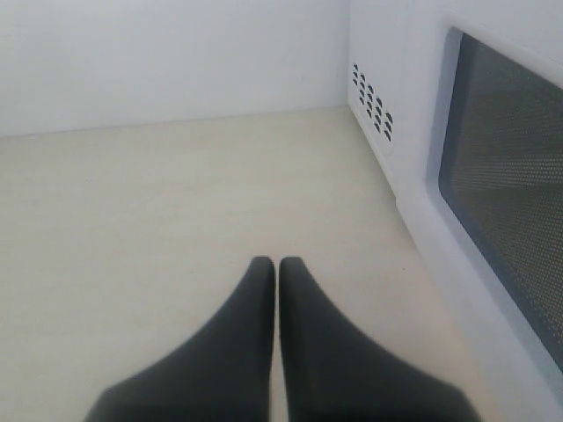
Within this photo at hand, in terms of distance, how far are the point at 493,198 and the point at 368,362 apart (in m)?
0.231

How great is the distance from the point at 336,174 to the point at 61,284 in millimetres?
307

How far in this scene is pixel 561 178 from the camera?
7.93 inches

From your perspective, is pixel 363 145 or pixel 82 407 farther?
pixel 363 145

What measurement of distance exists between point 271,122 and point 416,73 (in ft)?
1.035

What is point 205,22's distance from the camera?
580 millimetres

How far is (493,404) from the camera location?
0.271m

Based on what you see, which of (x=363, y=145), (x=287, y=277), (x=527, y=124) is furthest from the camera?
(x=363, y=145)

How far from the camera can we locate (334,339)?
73mm

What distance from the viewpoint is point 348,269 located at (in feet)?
1.245

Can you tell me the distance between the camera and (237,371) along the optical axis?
6.1 cm

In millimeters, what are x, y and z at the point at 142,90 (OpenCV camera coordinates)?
(-199, -145, 628)

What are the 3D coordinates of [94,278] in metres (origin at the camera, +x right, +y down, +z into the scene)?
(-0.167, 0.078, 0.394)

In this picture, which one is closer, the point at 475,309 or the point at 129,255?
the point at 475,309

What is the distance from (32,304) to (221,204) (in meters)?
0.198

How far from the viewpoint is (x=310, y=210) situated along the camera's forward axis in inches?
17.90

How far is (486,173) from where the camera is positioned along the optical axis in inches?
10.60

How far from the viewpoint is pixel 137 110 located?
645 millimetres

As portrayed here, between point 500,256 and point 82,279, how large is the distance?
1.113 feet

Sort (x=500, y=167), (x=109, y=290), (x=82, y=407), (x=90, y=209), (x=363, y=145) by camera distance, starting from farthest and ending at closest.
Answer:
(x=363, y=145), (x=90, y=209), (x=109, y=290), (x=82, y=407), (x=500, y=167)

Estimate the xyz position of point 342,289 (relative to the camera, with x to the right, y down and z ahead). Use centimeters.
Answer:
(5.2, 8.2, 36.1)

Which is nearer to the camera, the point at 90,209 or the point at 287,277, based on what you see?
the point at 287,277

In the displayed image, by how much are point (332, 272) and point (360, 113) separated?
0.261m
